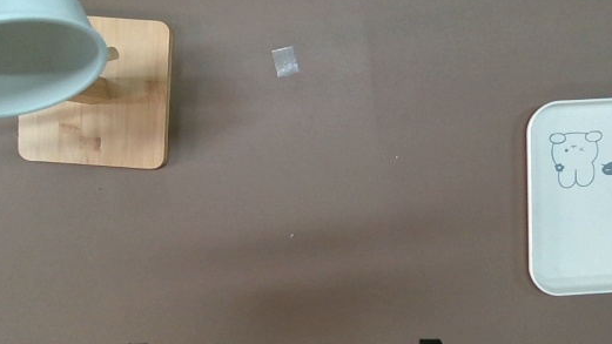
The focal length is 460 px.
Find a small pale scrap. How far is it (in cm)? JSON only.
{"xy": [284, 60], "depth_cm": 50.4}
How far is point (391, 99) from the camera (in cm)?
50.9
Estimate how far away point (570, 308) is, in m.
0.529
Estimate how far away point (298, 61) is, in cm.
50.4
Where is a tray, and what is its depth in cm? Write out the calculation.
Pixel: (606, 157)
Opposite edges: (607, 99), (607, 291)
Size in the image = 291 − 99 = 192 px
Physical size ≈ 22.2 cm
Distance from the camera = focal length × physical size ÷ size in the image = 460 × 22.2 ÷ 192 = 53.2 cm
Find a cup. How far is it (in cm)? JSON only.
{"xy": [28, 74], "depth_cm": 27.0}
